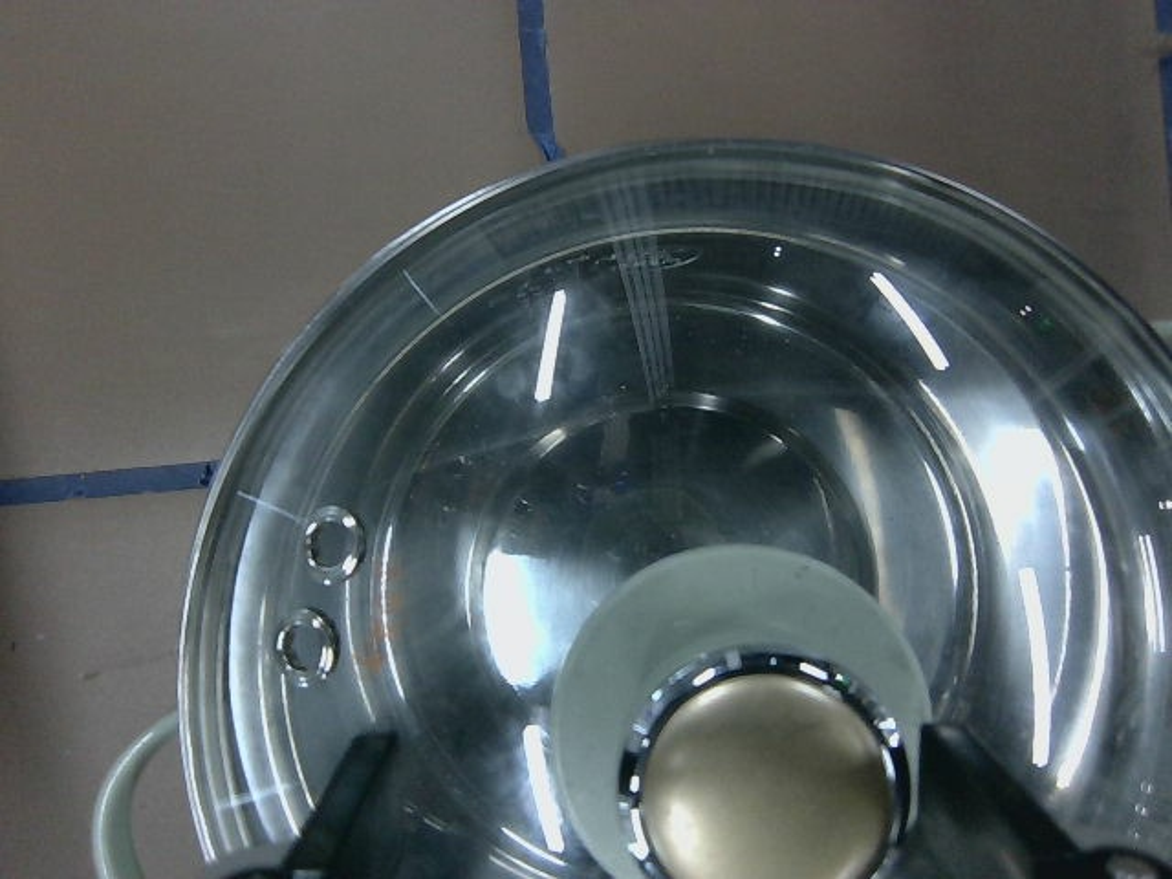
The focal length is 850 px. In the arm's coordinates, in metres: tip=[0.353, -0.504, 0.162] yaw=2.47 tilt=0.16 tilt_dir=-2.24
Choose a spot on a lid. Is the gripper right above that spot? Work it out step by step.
Lid: at (641, 356)
Where the gripper would land: (652, 746)
Offset right in the image ≈ 0.005 m
Offset up in the image ≈ 0.088 m
Image right, in the arm's axes = (cos(yaw), sin(yaw)) = (cos(2.47), sin(2.47)) = (-0.783, 0.622)
Image up, in the arm's axes = (-sin(yaw), cos(yaw)) = (-0.622, -0.783)
Move = offset right × image right + offset up × image up = 0.005 × (-0.783, 0.622) + 0.088 × (-0.622, -0.783) = (-0.059, -0.066) m
New position = tip + move = (0.353, -0.504) + (-0.059, -0.066) = (0.294, -0.570) m
Length of the move = √((-0.059)² + (-0.066)²) = 0.089 m
Lined up (within 0.02 m)? 0.089 ≥ 0.02, so no
